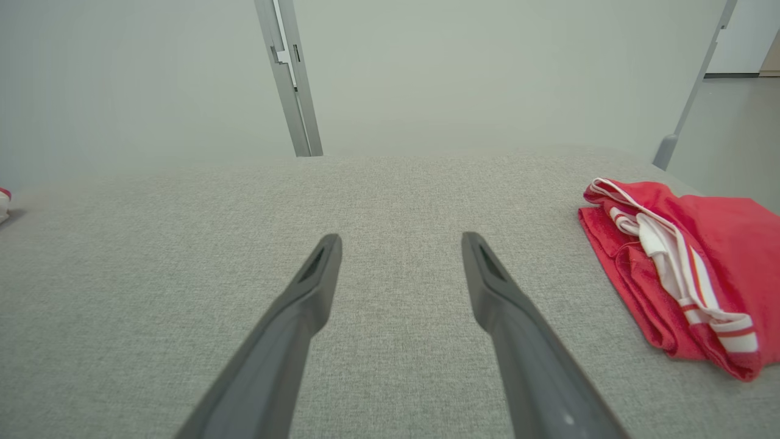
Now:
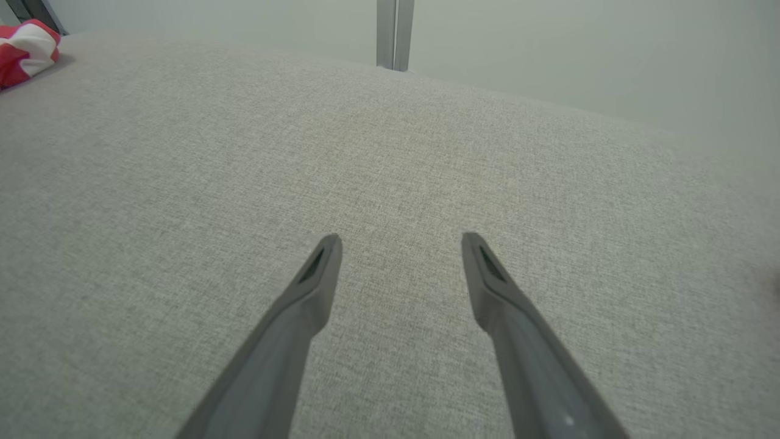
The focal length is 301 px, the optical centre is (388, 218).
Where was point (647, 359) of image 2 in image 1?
hidden
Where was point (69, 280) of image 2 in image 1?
[83, 352]
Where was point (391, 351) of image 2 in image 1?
[328, 319]
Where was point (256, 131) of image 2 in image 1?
[206, 221]
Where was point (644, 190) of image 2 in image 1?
[482, 186]
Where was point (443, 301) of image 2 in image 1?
[358, 282]
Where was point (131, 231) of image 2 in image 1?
[125, 308]
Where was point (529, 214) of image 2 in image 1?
[408, 220]
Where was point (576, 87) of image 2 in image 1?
[453, 135]
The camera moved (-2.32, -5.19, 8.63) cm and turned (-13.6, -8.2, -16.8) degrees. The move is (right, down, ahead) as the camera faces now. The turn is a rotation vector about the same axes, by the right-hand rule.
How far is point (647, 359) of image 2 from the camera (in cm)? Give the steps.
Same point in image 1: hidden, so can't triangulate
Depth ≈ 14.0 cm
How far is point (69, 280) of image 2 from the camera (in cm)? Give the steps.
Same point in image 1: (83, 352)
Lens distortion: too large to triangulate
Depth ≈ 15.1 cm
